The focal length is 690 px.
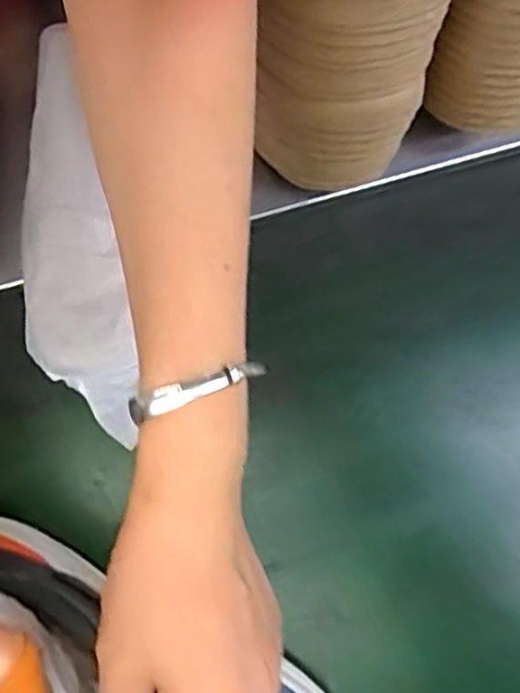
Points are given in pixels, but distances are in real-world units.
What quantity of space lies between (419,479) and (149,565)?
28.8cm

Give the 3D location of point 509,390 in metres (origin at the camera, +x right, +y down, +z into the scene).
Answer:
(0.155, 0.024, 0.471)

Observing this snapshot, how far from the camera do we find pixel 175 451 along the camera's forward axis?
26.5 centimetres

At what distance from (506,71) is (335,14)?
120 mm

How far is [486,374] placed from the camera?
0.48 meters

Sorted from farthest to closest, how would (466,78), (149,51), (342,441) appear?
(342,441), (466,78), (149,51)

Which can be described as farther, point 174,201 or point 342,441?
point 342,441

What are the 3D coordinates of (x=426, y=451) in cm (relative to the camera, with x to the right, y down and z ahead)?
(11.1, 6.9, 51.0)

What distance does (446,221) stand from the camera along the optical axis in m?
0.48

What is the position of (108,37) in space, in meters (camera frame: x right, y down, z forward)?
(-0.059, -0.120, 0.251)

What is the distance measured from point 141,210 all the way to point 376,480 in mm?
334

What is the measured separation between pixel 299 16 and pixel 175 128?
0.329ft

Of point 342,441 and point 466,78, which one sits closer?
point 466,78

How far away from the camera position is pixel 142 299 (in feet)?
0.90

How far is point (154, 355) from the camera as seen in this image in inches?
10.70

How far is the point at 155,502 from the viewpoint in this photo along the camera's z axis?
0.873 ft

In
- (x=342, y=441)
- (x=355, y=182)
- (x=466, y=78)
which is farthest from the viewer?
(x=342, y=441)

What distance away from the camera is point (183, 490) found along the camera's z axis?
26.6 cm

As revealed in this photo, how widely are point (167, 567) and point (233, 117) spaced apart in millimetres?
169

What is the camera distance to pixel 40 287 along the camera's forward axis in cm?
36.9

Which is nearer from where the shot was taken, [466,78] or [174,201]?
[174,201]

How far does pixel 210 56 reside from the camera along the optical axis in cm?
23.7

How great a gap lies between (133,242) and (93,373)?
4.66 inches
